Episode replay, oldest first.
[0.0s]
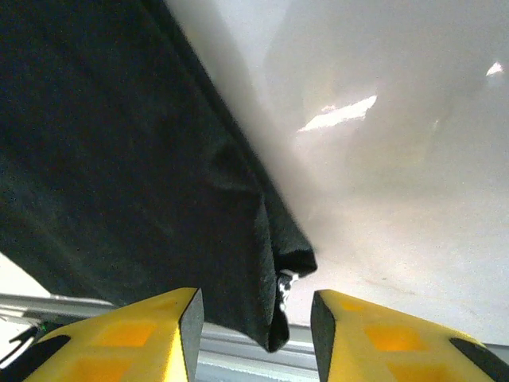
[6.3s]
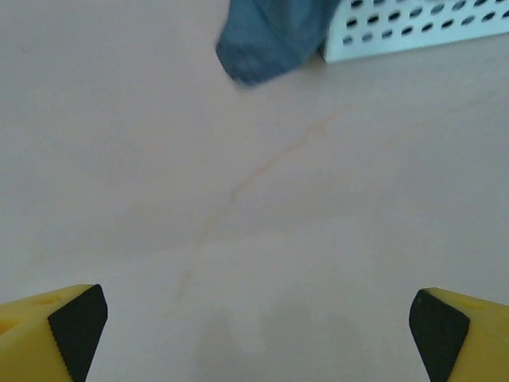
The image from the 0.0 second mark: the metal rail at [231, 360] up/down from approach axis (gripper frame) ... 8 inches down
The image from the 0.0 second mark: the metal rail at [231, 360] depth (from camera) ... 11 inches
